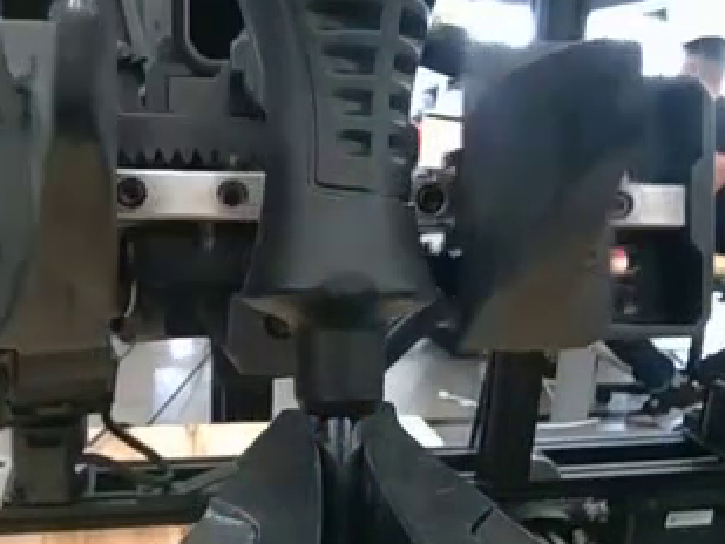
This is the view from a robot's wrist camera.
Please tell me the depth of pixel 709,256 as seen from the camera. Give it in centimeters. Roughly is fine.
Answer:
I'd estimate 17cm.
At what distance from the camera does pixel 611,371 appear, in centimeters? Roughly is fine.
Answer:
It's 329cm away.
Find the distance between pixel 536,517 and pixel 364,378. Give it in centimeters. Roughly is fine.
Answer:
Approximately 56cm.
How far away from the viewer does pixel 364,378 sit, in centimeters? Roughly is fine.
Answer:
The depth is 10cm.
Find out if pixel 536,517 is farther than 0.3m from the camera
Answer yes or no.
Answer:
yes
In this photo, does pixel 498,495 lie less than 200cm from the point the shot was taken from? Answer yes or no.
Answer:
yes
